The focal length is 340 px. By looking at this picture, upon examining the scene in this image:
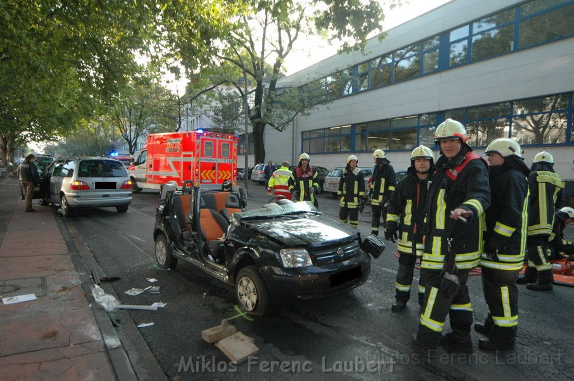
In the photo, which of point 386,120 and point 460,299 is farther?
point 386,120

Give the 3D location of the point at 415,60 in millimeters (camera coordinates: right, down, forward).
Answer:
(6971, -7062, 18453)

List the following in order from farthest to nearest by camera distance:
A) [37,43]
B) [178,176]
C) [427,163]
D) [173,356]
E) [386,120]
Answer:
[386,120] → [178,176] → [37,43] → [427,163] → [173,356]

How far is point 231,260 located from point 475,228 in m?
2.43

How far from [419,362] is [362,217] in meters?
8.22

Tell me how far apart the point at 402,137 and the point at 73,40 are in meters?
16.0

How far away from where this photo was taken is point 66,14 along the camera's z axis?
24.5 feet

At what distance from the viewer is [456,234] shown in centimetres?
277

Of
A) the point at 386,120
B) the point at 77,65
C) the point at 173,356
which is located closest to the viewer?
the point at 173,356

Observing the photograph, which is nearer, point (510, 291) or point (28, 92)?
point (510, 291)

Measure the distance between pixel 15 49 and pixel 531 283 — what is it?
445 inches

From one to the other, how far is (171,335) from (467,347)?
2.70m

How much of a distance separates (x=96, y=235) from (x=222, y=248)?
487 centimetres

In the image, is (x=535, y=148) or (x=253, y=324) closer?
(x=253, y=324)

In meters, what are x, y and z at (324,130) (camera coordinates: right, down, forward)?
(2.82, -4.46, 25.42)

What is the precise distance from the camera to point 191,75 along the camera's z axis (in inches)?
385

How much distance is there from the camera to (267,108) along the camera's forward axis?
2319 cm

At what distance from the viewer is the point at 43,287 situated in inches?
170

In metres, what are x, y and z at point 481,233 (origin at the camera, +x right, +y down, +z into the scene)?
(1.64, 0.37, 2.88)

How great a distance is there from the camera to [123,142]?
247 feet

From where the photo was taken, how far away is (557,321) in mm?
3566

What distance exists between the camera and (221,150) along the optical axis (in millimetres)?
13477

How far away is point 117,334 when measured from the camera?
10.7ft
